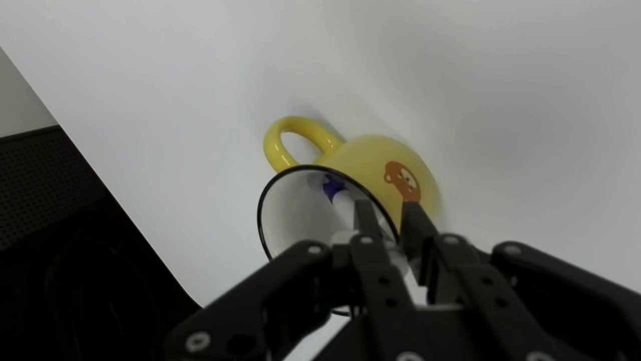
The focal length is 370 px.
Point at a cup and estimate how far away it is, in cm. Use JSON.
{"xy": [368, 167], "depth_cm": 20.7}
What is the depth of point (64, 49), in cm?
43.4
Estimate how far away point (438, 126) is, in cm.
23.7
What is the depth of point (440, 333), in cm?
8.7
